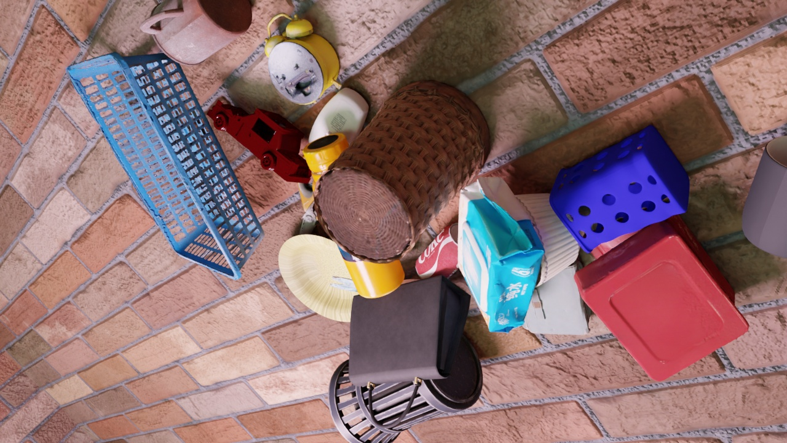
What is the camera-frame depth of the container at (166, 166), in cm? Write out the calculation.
Opposite edges: (105, 54), (239, 278)
True size across the view ≈ 41.2 cm
Size in pixels = sqrt((239 - 105)^2 + (278 - 54)^2) = 261 px
Focal length ≈ 560 px
Depth = focal length * true size / size in pixels = 560 * 41.2 / 261 = 88.4 cm
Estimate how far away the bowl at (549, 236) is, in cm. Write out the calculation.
Opposite edges: (525, 194), (546, 281)
True size across the view ≈ 11.0 cm
Size in pixels = sqrt((546 - 525)^2 + (281 - 194)^2) = 89 px
Depth = focal length * true size / size in pixels = 560 * 11.0 / 89 = 69.2 cm
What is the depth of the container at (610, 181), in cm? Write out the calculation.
Opposite edges: (562, 221), (680, 162)
True size across the view ≈ 14.5 cm
Size in pixels = sqrt((680 - 562)^2 + (221 - 162)^2) = 132 px
Depth = focal length * true size / size in pixels = 560 * 14.5 / 132 = 61.5 cm
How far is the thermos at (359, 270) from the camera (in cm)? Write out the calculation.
Opposite edges: (320, 138), (386, 295)
True size across the view ≈ 23.7 cm
Size in pixels = sqrt((386 - 320)^2 + (295 - 138)^2) = 170 px
Depth = focal length * true size / size in pixels = 560 * 23.7 / 170 = 78.1 cm
